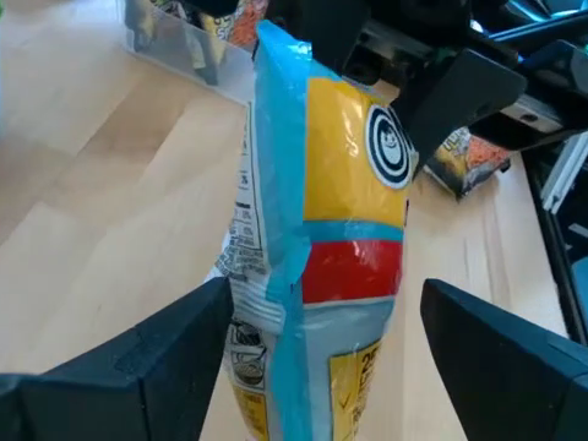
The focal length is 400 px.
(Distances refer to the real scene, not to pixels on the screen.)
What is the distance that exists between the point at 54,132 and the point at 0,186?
0.193 ft

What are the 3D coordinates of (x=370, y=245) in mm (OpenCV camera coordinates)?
(18, 6, 95)

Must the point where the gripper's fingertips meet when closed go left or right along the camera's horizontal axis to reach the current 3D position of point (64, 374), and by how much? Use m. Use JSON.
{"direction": "left", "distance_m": 0.041}

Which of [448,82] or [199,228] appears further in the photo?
[199,228]

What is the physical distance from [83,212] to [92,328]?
8.3 cm

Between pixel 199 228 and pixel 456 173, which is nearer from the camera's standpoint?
pixel 199 228

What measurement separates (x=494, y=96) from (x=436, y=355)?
96 mm

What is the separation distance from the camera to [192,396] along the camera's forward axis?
0.079m

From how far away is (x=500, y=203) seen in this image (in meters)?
0.478

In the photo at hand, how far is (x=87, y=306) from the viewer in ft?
0.775

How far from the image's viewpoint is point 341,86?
0.096 m

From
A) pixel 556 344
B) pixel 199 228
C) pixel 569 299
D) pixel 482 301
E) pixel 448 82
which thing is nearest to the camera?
pixel 556 344

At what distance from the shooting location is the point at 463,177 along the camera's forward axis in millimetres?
430

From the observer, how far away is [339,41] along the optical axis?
0.431 ft

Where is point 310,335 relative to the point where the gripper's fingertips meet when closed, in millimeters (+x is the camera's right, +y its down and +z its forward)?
(-4, 7, -14)

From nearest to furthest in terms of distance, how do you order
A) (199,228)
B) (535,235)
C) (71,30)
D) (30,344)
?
(30,344)
(199,228)
(71,30)
(535,235)

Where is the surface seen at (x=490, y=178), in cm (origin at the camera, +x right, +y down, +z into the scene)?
(24.6, -5.3, 50.1)

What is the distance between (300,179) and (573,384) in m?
0.062

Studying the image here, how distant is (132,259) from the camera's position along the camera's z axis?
10.37 inches

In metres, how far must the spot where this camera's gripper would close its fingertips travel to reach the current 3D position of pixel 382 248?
0.023

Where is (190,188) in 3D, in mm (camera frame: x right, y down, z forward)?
(-82, -26, 314)

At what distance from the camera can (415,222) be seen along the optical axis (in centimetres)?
39.8

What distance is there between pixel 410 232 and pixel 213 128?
21.1 cm

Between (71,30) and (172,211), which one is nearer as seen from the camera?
(172,211)

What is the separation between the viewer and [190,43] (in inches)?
14.13

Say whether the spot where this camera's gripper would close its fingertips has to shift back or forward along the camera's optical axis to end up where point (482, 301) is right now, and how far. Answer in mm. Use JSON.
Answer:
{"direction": "back", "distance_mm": 20}
